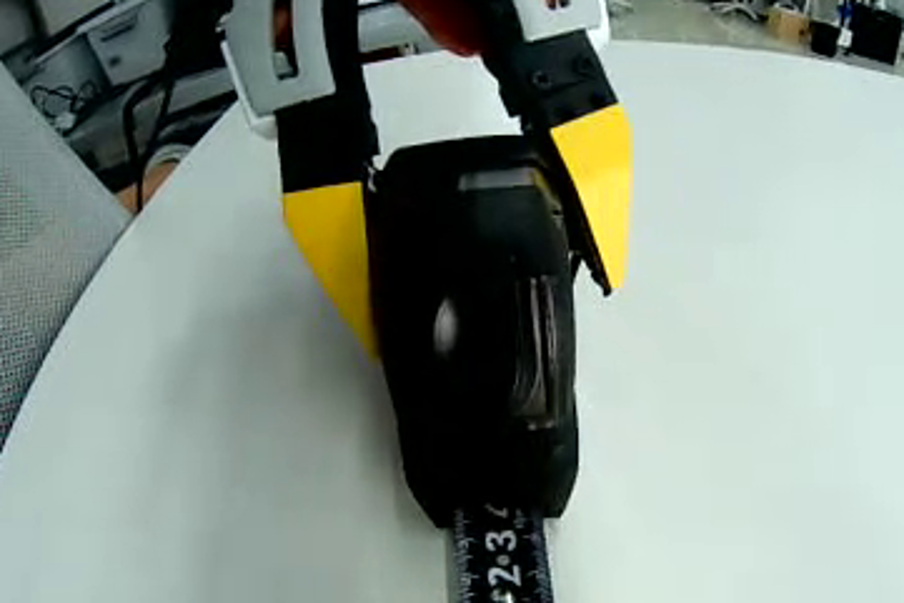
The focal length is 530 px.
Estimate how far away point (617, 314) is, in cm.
19.8
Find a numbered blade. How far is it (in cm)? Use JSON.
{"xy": [499, 544], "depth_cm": 12.6}
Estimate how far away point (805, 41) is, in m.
3.160
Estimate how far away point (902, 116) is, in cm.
36.1
